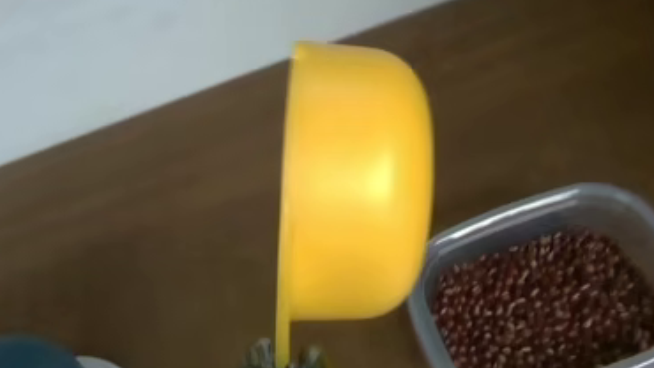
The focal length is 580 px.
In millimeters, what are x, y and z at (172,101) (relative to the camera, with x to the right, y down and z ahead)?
(-168, -89, 611)

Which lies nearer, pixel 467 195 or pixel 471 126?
pixel 467 195

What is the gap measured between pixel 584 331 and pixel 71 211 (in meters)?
0.456

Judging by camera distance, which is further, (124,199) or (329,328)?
(124,199)

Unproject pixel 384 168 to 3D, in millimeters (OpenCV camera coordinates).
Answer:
(10, -3, 103)

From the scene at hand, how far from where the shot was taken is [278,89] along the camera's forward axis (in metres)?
0.590

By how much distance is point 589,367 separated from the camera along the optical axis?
13.82 inches

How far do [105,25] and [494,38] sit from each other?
37.4 centimetres

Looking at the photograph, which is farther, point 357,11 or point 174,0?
point 357,11

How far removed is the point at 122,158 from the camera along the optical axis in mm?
580

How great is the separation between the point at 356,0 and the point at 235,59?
0.137m

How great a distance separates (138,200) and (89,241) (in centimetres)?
5.9

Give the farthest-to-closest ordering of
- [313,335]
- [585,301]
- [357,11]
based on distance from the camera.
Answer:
[357,11], [313,335], [585,301]

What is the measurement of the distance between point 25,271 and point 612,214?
0.492m

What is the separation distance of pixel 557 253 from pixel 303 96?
1.086ft

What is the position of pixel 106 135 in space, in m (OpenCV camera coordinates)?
(-0.237, -0.052, 0.603)

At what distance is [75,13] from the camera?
0.499m

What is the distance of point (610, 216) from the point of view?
379 mm

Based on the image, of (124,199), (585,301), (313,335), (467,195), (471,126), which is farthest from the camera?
(124,199)

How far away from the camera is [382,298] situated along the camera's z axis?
108 mm

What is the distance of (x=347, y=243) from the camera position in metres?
0.103

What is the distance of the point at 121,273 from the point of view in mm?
503

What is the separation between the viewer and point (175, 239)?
20.16 inches
